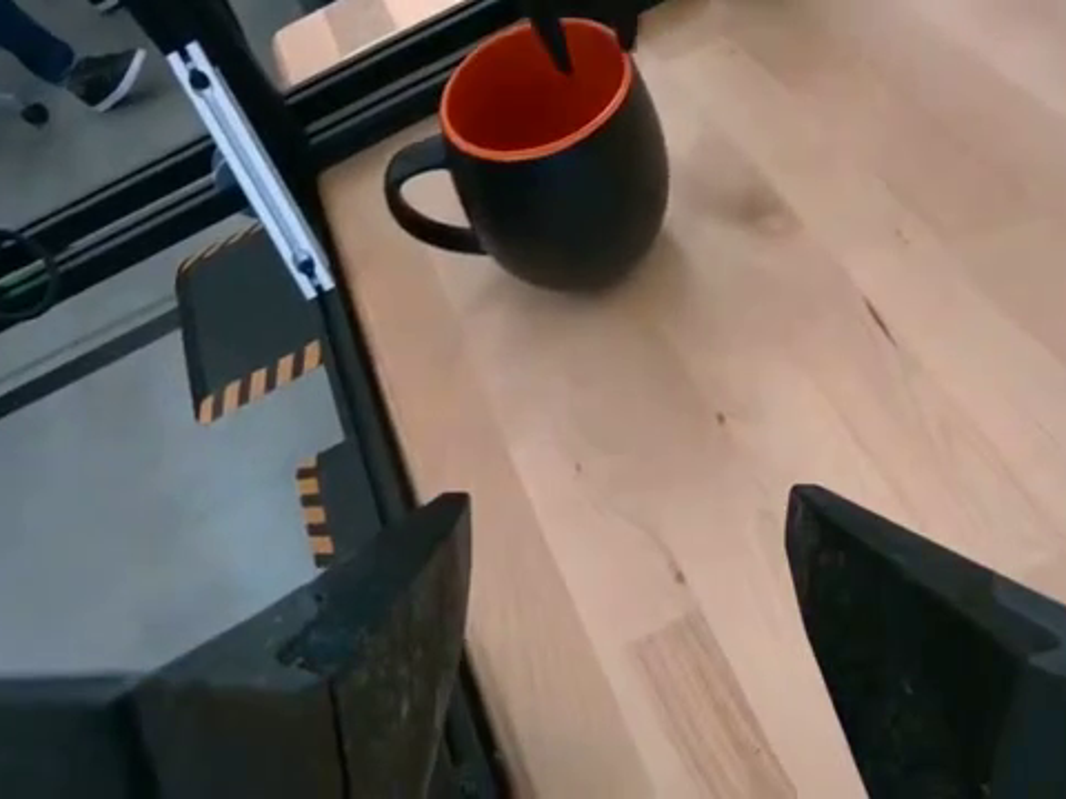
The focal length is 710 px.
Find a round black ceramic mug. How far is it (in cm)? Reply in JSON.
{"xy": [549, 203], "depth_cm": 30.3}
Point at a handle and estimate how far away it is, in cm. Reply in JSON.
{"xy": [420, 156], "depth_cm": 32.9}
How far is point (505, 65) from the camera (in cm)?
32.7
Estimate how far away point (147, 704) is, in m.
0.034
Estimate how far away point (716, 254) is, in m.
0.369
